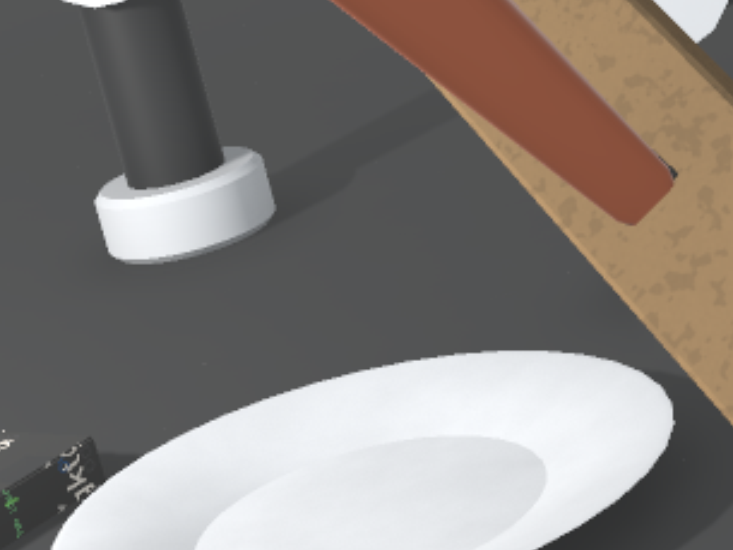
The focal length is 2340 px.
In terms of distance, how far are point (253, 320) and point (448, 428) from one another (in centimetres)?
22.3

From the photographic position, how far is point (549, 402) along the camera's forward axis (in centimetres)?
83.1

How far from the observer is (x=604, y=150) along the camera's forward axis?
0.24 metres

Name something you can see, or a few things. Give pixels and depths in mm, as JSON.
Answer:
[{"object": "plate", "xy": [361, 491], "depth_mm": 814}]

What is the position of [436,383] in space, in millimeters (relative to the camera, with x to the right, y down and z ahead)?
(26, 40, 872)

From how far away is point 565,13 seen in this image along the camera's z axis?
0.934 ft

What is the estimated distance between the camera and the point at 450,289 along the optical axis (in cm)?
102.5

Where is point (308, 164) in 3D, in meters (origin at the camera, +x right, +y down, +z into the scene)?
(-0.032, -0.062, 1.311)

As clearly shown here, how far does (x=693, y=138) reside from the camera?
0.27 m

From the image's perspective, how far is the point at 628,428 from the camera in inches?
30.75

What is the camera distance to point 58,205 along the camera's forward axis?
4.479 ft

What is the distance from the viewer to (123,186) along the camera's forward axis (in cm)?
121.2
